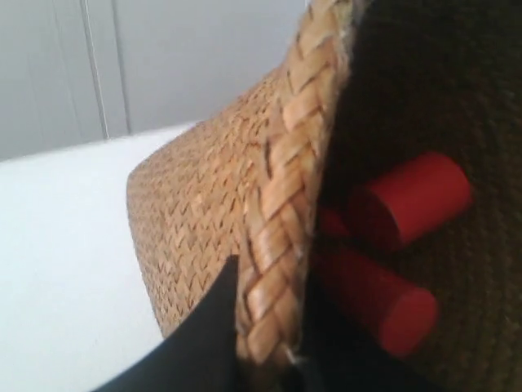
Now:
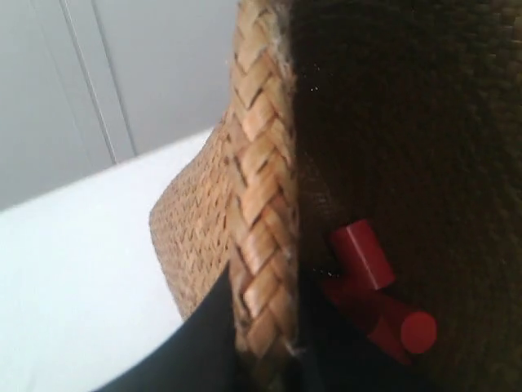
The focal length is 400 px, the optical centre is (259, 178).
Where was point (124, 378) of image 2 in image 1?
on the gripper
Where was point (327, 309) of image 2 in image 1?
on the gripper
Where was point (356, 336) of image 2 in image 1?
on the gripper
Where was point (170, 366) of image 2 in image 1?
on the gripper
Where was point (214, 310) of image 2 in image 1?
on the gripper
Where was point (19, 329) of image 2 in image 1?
out of view
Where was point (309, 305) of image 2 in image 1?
on the gripper
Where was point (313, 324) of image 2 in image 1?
on the gripper
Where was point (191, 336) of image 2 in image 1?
on the gripper
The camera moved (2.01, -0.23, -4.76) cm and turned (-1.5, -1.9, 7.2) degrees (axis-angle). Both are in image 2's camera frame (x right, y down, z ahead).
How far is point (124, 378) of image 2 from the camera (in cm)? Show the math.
Match in image 1: it moves with the camera, so can't triangulate
Depth by eye: about 6.4 cm
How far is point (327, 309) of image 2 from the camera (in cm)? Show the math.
Match in image 1: it moves with the camera, so can't triangulate
Depth by eye: about 8.5 cm
